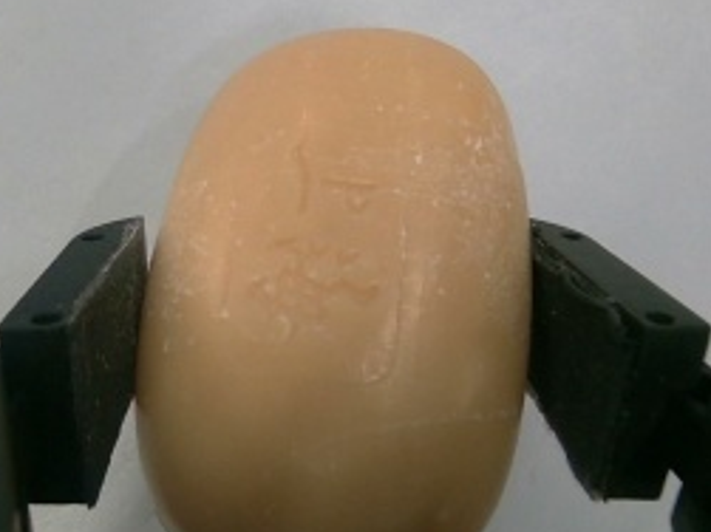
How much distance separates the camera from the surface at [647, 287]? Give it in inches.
3.4 in
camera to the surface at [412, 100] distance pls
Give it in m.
0.093 m
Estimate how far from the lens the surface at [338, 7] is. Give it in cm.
14.6 cm
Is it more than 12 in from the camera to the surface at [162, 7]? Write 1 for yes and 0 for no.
0
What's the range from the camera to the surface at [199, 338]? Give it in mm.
82 mm
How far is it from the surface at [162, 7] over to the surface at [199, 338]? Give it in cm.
9.6 cm
